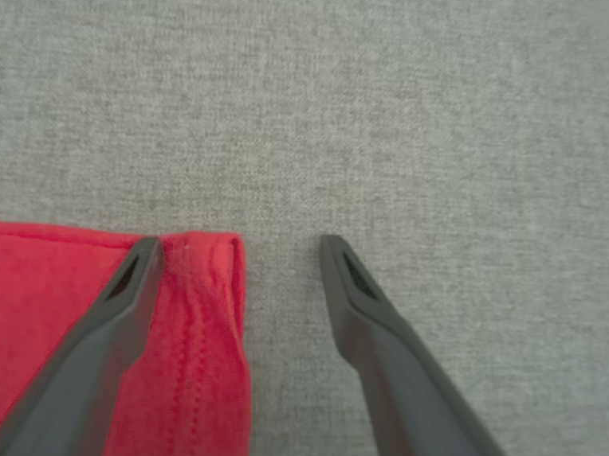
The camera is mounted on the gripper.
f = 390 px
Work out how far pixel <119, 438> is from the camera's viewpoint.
3in
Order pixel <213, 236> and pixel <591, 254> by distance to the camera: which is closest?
Pixel <213, 236>
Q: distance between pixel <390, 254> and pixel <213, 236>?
2in
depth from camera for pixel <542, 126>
5in
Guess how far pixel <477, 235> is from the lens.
5in
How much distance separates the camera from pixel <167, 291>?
4in
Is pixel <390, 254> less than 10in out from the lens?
Yes
